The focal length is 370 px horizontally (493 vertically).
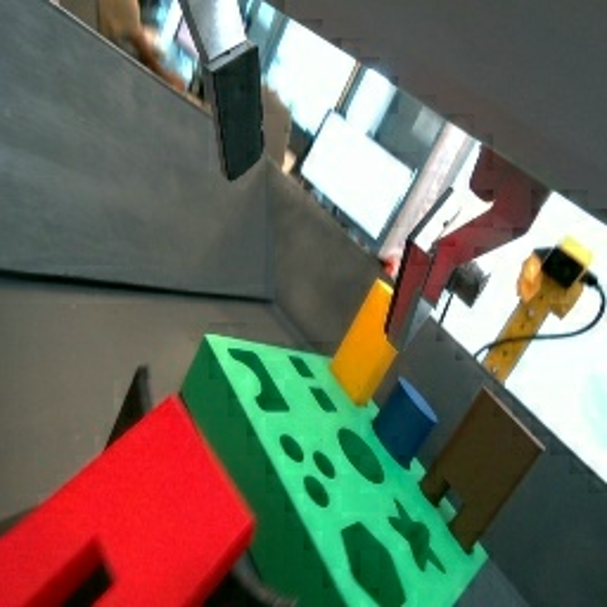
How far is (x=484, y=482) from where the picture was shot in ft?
1.107

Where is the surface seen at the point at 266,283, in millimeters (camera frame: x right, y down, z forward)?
(-51, -26, 635)

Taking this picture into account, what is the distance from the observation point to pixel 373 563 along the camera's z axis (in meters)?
0.273

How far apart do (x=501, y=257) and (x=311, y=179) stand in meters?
1.436

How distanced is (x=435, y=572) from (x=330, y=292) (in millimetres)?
383

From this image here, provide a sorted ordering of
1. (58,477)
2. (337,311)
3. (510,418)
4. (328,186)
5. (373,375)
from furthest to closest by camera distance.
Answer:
(328,186), (337,311), (373,375), (510,418), (58,477)

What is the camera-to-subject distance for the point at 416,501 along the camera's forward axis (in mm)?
349

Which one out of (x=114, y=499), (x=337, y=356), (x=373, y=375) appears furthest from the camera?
(x=337, y=356)

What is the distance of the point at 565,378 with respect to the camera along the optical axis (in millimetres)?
1806

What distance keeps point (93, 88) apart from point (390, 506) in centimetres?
42.4

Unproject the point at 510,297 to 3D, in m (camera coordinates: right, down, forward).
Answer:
(0.967, -0.020, 1.658)

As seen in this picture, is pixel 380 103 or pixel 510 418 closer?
pixel 510 418

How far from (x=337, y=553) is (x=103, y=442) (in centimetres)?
16.7

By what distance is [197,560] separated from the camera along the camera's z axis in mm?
147

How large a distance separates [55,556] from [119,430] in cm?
6.8

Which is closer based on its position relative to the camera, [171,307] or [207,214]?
[171,307]

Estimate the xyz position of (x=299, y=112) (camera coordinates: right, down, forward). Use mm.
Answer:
(33, -1412, 3641)

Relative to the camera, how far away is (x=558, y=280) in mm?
525

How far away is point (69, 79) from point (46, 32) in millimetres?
33

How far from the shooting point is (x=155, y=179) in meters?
0.442

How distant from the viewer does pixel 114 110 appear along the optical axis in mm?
404

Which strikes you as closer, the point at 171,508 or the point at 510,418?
the point at 171,508

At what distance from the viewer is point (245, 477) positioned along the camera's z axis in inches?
10.74
